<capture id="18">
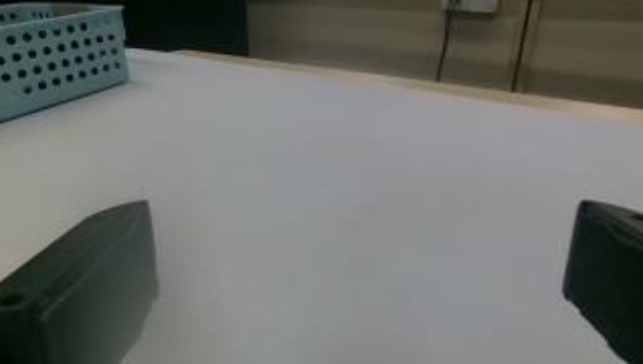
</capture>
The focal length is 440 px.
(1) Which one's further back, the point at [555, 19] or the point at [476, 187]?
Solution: The point at [555, 19]
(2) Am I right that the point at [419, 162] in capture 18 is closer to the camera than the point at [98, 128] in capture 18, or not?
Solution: Yes
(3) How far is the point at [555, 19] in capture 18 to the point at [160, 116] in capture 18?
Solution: 1.311 metres
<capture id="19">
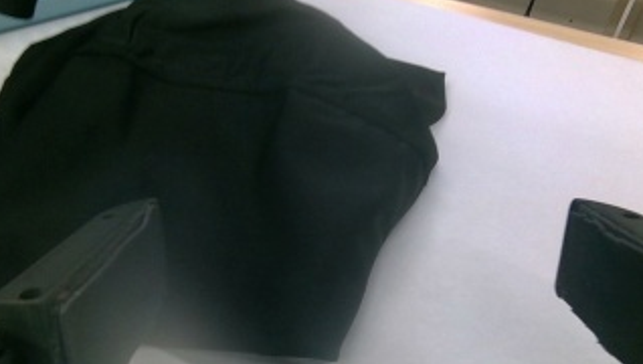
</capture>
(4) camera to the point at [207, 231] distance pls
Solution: 0.170 metres
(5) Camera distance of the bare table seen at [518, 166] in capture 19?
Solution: 0.223 metres
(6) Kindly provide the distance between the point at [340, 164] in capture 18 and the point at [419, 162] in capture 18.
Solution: 0.058 metres
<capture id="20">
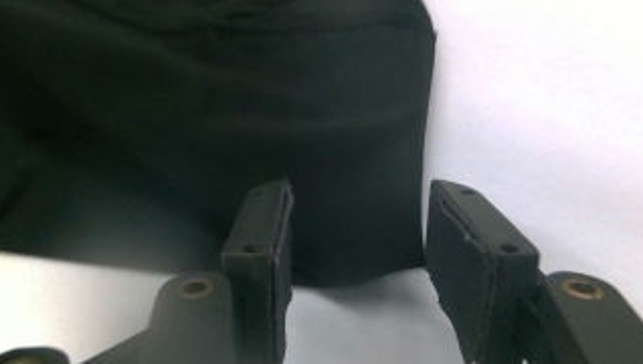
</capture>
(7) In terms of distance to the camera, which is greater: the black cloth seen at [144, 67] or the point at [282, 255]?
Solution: The black cloth seen at [144, 67]
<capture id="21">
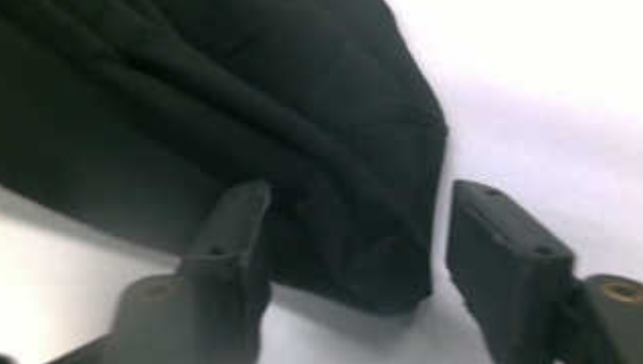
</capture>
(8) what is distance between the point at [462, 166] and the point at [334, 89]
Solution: 0.053 metres
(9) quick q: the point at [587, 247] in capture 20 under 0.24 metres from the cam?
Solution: Yes
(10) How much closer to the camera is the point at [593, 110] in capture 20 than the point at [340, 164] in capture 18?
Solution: 0.168 metres
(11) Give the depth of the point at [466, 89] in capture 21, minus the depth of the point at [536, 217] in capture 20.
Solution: 0.038 metres
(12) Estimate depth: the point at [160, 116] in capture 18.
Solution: 0.420 metres
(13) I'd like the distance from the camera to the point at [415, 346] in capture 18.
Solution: 0.181 metres
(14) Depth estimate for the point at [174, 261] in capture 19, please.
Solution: 0.161 metres
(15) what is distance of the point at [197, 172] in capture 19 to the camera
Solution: 0.186 metres
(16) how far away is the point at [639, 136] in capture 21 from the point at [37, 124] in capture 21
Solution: 0.204 metres
